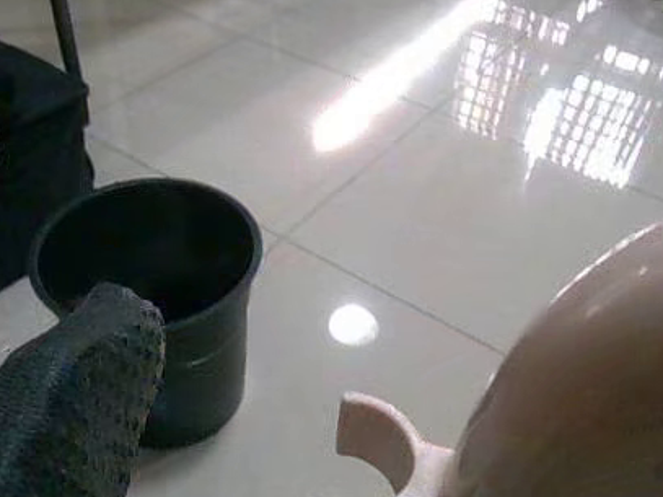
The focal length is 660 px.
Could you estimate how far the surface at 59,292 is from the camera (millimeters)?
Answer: 709 millimeters.
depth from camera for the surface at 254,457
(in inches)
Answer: 29.9 inches.
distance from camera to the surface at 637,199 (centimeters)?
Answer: 117.6 centimeters.
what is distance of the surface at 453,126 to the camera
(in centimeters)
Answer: 131.1 centimeters.
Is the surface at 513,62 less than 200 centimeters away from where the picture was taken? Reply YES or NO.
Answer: YES.
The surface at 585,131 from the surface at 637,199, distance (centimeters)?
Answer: 21.9 centimeters.
